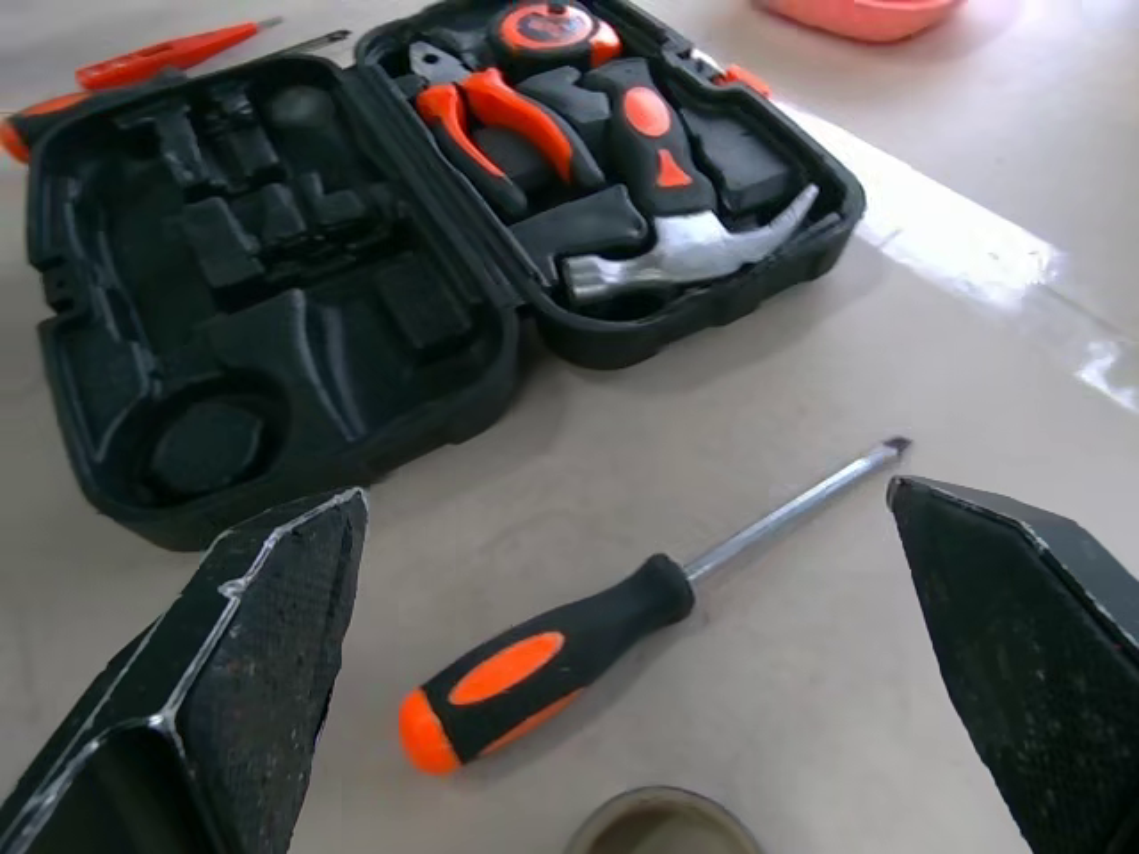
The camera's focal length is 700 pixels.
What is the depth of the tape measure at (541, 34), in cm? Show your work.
Physical span ≈ 5.8 cm
Endpoints: (491, 38), (614, 30)
Apparent span = √((614 - 491)² + (38 - 30)²) = 123 px
Distance from the camera = focal length · physical span / apparent span = 700 · 5.8 / 123 = 33.0 cm
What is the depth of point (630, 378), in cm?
24.8
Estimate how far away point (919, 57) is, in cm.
35.9
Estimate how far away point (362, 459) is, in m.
0.207
